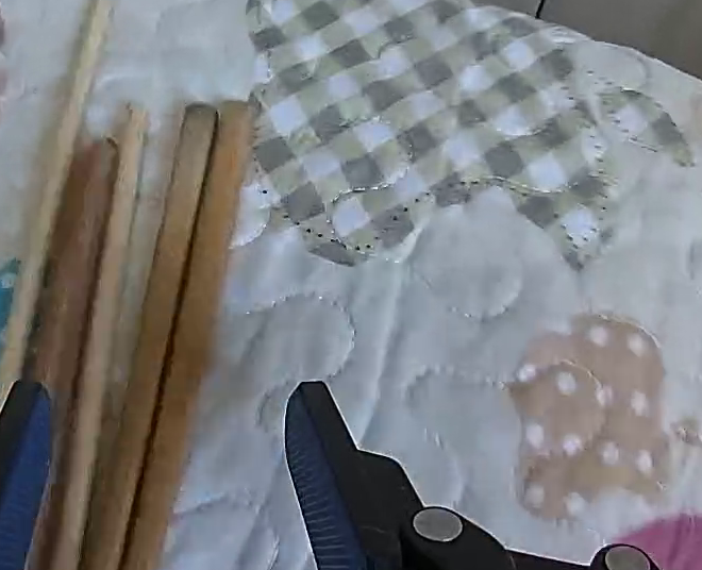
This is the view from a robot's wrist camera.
Of the surface at (307, 2) and the surface at (644, 406), nearest the camera position is the surface at (644, 406).
Of the surface at (500, 233) and the surface at (14, 362), nearest the camera position is the surface at (14, 362).
Along the camera's viewing axis, the surface at (194, 114) is 0.165 meters out.
The range from the camera to the soft quilted cloth seen at (471, 287) is 0.156 meters.
The soft quilted cloth seen at (471, 287) and the surface at (670, 174) sit about 0.069 meters from each other.
Seen from the camera, the surface at (629, 127) lies at a depth of 0.170 meters.
